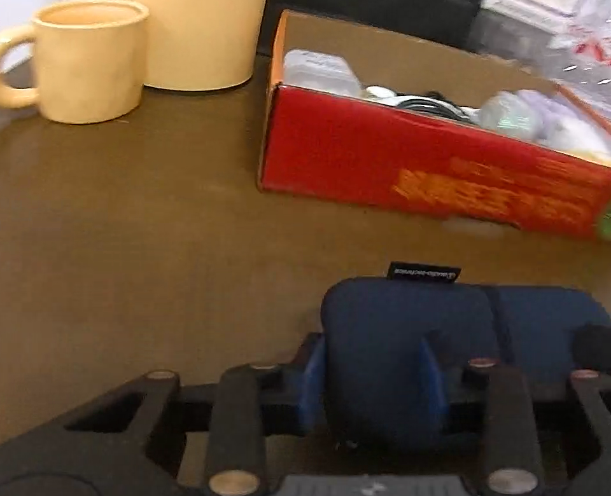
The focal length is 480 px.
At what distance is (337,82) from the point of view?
0.378 m

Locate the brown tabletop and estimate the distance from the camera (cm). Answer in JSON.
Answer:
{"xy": [92, 236], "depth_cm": 23.8}

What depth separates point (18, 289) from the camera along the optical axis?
0.657 ft

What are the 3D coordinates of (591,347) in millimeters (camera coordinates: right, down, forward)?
(108, 40, 156)

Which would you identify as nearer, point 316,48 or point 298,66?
point 298,66

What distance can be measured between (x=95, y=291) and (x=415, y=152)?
19.7cm

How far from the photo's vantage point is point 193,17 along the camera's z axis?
349mm

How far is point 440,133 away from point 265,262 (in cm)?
12.8

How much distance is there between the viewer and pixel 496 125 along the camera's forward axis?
404 millimetres

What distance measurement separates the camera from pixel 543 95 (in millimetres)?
477

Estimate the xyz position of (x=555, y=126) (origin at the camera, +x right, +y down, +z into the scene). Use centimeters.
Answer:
(22.5, -11.1, 38.0)

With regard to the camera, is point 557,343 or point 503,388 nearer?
point 503,388

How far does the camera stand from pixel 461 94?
1.575 feet

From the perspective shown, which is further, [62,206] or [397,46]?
[397,46]

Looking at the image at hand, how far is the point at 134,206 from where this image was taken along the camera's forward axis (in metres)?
0.264

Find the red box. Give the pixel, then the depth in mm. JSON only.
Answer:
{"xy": [442, 173], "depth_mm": 290}

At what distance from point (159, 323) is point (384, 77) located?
36.7 cm

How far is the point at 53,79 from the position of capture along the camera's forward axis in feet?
0.972

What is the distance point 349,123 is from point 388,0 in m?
0.297

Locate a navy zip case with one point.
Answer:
[461, 344]
